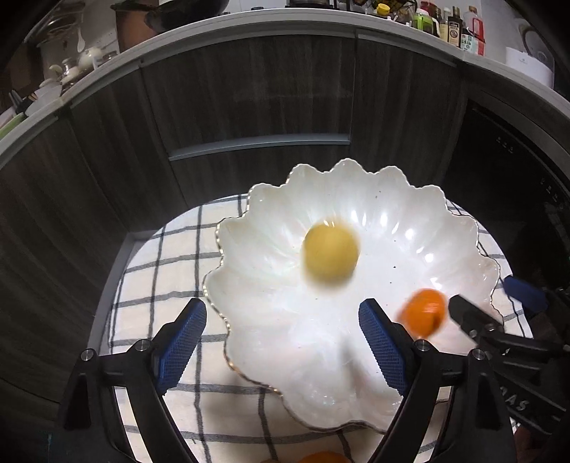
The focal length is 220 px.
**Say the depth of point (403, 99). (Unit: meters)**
roughly 0.477 meters

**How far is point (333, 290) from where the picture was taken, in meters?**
roughly 0.221 meters

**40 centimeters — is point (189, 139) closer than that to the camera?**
no

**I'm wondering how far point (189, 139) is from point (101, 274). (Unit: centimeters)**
roughly 65.7 centimeters

